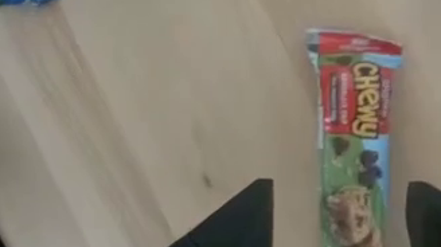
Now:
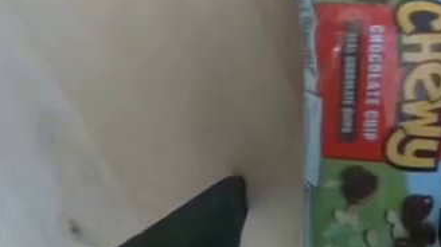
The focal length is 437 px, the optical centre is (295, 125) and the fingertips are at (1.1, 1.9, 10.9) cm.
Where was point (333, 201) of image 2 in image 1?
[329, 155]
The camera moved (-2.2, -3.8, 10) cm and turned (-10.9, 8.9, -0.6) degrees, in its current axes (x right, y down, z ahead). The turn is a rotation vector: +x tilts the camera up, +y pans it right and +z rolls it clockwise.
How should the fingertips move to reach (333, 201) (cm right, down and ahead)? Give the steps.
Match in image 1: (329, 155)
Lens distortion: small
Corrected for the turn = (329, 155) rotated by (10.9, -8.9, 0.6) degrees = (261, 71)
Disparity in y = 71 - 201 = -130 px
Pixels from centre = 71 - 125 = -54 px
Depth = (focal length × move down - pixels from centre × move ahead) / disparity = (437 × (-3.8) - (-54) × 10) / (-130) = (-1660.6 - (-540)) / (-130) = -1120.6 / (-130) = 8.6 cm
Right of the camera = (x - centre x) × depth / focal length = (333 - 295) × 8.6 / 437 = 0.7 cm
Down from the camera = (y - centre y) × depth / focal length = (201 - 125) × 8.6 / 437 = 1.5 cm
From the fingertips = (right, down, depth) - fingertips = (0.7, 1.5, 8.6) - (1.1, 1.9, 10.9) = (-0.4, -0.4, -2.3) cm
Is that point where the fingertips would close? maybe
